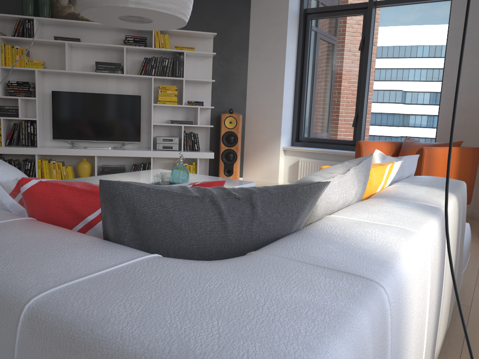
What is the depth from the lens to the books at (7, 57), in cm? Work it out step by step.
Edges: (8, 45), (6, 66)
Physical size parallel to the image plane ~ 26.2 cm
Size in the image = sqrt((8 - 6)**2 + (66 - 45)**2) = 21 px
Focal length ~ 410 px
Distance = focal length * physical size / size in the image = 410 * 26.2 / 21 = 511.5 cm
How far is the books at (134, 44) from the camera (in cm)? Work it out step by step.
Edges: (123, 43), (147, 45)
Physical size parallel to the image plane ~ 30.1 cm
Size in the image = sqrt((147 - 123)**2 + (45 - 43)**2) = 24 px
Distance = focal length * physical size / size in the image = 410 * 30.1 / 24 = 514.2 cm
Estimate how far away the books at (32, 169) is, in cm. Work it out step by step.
Edges: (32, 159), (32, 177)
Physical size parallel to the image plane ~ 22.3 cm
Size in the image = 177 - 159 = 18 px
Distance = focal length * physical size / size in the image = 410 * 22.3 / 18 = 507.9 cm
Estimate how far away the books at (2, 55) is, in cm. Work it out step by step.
Edges: (2, 43), (1, 65)
Physical size parallel to the image plane ~ 28.0 cm
Size in the image = sqrt((2 - 1)**2 + (65 - 43)**2) = 22 px
Distance = focal length * physical size / size in the image = 410 * 28.0 / 22 = 521.8 cm
